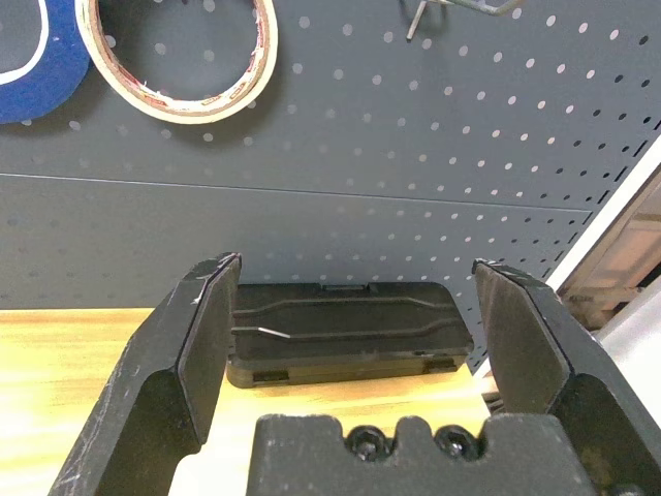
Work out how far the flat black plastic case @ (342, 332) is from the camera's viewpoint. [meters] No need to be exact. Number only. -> 0.33
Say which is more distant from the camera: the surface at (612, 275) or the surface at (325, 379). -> surface at (612, 275)
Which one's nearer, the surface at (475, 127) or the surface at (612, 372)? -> surface at (612, 372)
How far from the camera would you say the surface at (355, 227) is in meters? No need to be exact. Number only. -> 0.33
